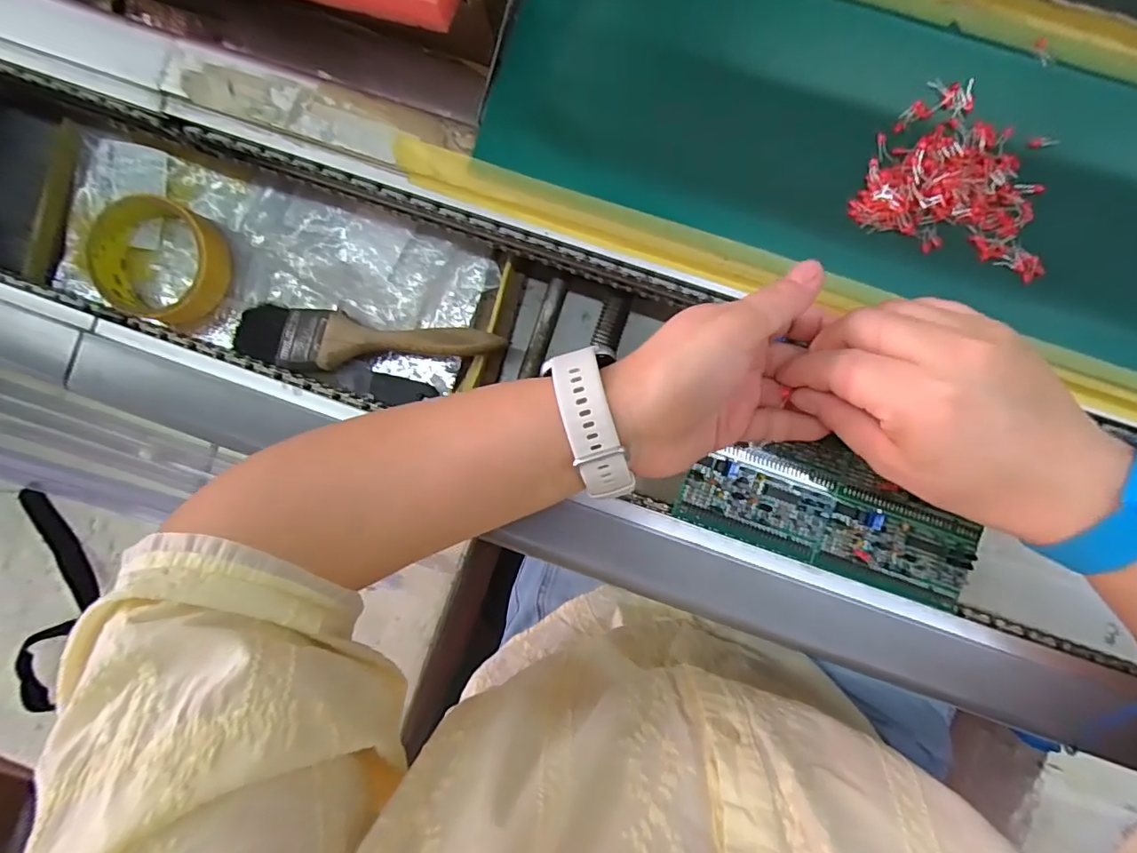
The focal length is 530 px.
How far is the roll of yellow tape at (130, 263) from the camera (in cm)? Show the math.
Edges: (82, 263), (233, 263)
Real size parallel to the image plane ~ 11.4 cm
Apparent size = 233 - 82 = 151 px
Distance = focal length * real size / apparent size = 530 * 11.4 / 151 = 40.0 cm
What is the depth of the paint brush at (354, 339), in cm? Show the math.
Edges: (236, 327), (500, 349)
Real size parallel to the image plane ~ 19.0 cm
Apparent size = sqrt((500 - 236)**2 + (349 - 327)**2) = 265 px
Distance = focal length * real size / apparent size = 530 * 19.0 / 265 = 38.0 cm
